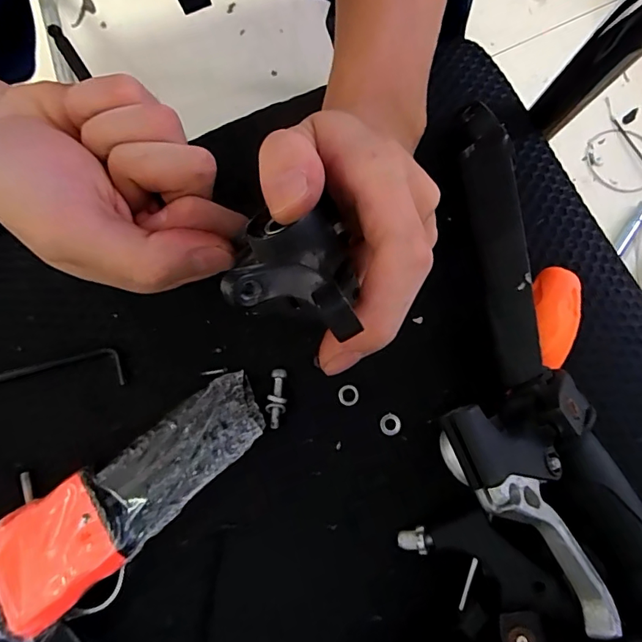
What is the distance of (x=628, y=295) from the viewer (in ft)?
0.901

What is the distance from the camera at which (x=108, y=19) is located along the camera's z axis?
2.844ft

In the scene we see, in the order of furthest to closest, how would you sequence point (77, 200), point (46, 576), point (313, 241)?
point (46, 576)
point (77, 200)
point (313, 241)

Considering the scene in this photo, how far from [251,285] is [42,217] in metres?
0.091

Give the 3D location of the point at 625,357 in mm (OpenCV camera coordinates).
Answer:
(182, 20, 268)

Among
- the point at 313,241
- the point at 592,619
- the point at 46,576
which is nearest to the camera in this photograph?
the point at 313,241

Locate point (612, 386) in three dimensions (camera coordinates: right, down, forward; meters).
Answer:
(0.173, 0.037, 0.267)

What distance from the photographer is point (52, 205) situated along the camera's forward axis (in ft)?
0.535

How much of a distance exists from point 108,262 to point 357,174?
9.5cm

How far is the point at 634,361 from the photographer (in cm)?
26.8

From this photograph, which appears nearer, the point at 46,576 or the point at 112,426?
the point at 46,576

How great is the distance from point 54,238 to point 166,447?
138 mm

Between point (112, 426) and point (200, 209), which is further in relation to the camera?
point (112, 426)

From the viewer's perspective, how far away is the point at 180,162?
7.09 inches

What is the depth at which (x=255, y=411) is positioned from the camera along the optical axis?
0.915ft

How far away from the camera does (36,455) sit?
0.945ft

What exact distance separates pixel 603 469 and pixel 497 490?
75mm

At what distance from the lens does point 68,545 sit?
0.247 meters

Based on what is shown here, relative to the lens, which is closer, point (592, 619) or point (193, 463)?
point (592, 619)

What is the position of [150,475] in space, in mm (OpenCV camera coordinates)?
(-87, 78, 264)

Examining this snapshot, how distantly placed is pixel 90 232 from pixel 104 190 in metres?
0.021

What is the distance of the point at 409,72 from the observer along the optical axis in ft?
0.715

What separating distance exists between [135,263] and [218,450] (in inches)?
5.13
